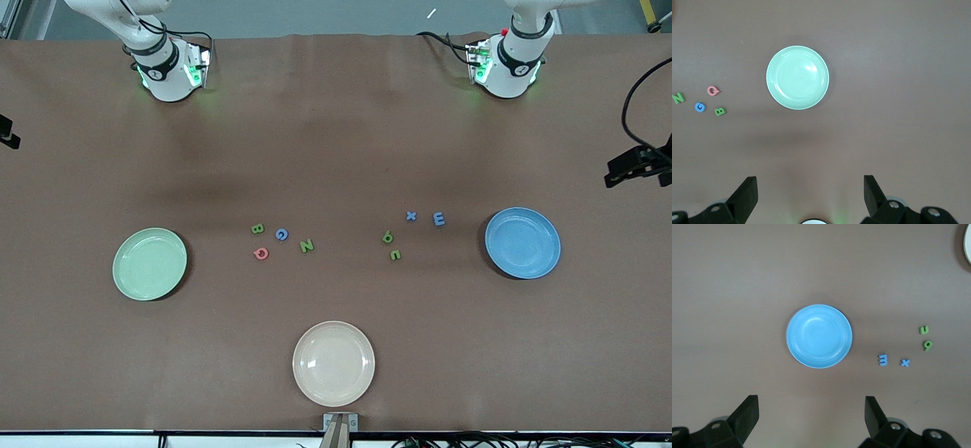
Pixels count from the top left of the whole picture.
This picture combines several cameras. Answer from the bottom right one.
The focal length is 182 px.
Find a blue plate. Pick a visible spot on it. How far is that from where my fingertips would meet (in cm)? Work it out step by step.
Where the fingertips would meet: at (811, 406), depth: about 16.4 cm
Blue plate: at (819, 336), depth: about 57.3 cm
Forward = object depth - fingertip depth = 57.3 - 16.4 = 40.9 cm
Right of the fingertips: about -0.1 cm
Down from the fingertips: about -6.6 cm
Straight-line distance = sqrt(forward^2 + right^2 + down^2) = sqrt(40.9^2 + (-0.1)^2 + (-6.6)^2) = 41.4 cm
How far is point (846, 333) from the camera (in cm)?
56.3
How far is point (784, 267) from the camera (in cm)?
53.5
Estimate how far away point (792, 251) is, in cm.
52.6
